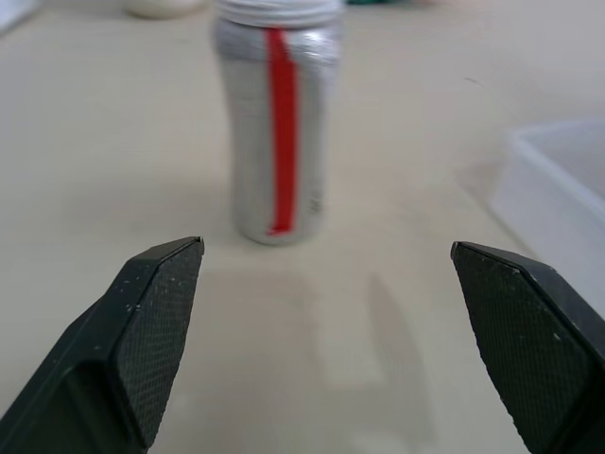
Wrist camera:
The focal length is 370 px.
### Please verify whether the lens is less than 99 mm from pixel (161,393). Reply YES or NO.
YES

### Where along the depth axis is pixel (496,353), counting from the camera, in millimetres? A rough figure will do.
80

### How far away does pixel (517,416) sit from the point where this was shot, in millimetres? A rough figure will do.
72

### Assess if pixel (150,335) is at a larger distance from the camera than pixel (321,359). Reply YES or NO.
NO

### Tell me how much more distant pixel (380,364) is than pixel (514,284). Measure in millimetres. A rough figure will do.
77

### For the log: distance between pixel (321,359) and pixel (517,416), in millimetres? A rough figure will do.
89

